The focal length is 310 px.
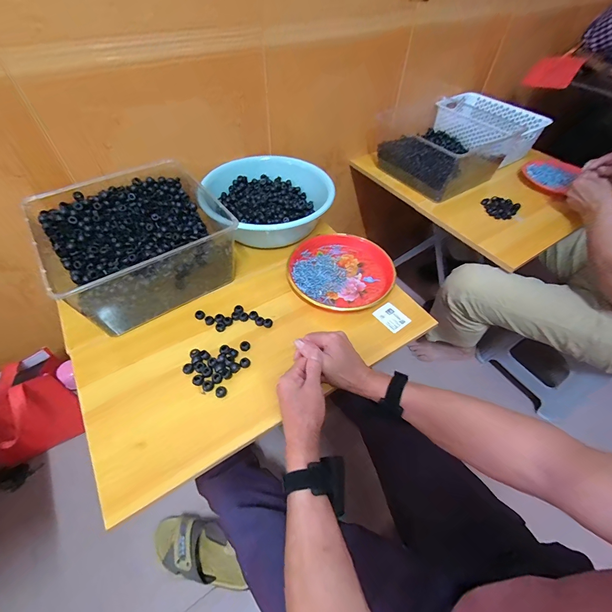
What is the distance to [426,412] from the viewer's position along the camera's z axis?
42.3 centimetres

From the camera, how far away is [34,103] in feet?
1.722

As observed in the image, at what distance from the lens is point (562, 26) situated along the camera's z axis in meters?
0.813

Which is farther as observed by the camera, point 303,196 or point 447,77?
point 447,77

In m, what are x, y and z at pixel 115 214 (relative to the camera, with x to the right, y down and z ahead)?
(-0.382, -0.183, 0.624)

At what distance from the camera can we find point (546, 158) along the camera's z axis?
3.182ft

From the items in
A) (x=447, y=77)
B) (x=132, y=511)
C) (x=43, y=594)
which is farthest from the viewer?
(x=447, y=77)

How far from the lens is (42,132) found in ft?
1.803

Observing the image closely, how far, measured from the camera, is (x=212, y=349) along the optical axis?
1.772ft

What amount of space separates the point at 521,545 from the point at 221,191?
0.874m

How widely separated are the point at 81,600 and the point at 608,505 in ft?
3.260

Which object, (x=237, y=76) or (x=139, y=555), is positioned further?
(x=139, y=555)

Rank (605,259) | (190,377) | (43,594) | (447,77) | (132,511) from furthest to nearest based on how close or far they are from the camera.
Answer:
(447,77) → (43,594) → (605,259) → (190,377) → (132,511)

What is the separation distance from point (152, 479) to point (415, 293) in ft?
3.680

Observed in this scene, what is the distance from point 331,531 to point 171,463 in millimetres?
240

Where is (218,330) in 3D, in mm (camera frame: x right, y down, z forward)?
(-159, 45, 568)

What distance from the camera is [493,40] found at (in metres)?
0.982

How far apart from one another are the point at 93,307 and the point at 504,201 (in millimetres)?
960

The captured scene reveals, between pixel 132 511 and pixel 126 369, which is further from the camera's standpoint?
pixel 126 369

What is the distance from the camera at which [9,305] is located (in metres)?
0.700

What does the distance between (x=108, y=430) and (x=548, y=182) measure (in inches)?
46.96

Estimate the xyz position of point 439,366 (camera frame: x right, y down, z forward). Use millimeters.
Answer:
(450, 203, 1056)

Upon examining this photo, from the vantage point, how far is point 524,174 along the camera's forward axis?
2.883 ft
